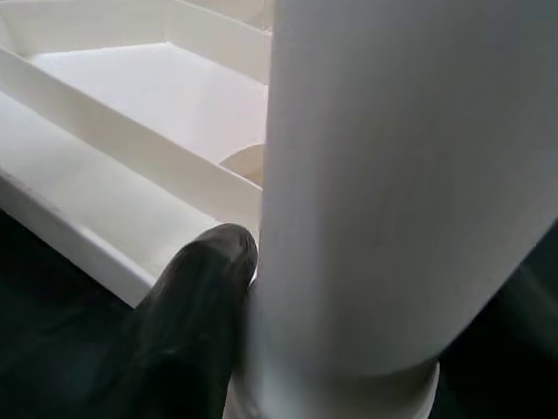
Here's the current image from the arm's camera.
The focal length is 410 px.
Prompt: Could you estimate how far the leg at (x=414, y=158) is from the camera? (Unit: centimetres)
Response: 5.4 centimetres.

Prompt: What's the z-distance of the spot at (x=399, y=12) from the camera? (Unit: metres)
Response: 0.045 metres.

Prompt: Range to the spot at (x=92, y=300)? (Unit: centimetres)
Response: 15.7 centimetres.

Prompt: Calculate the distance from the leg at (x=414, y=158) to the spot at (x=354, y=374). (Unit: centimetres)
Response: 3.4 centimetres.

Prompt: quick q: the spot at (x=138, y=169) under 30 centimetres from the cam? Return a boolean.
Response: True

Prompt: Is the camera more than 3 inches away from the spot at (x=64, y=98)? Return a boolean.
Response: True

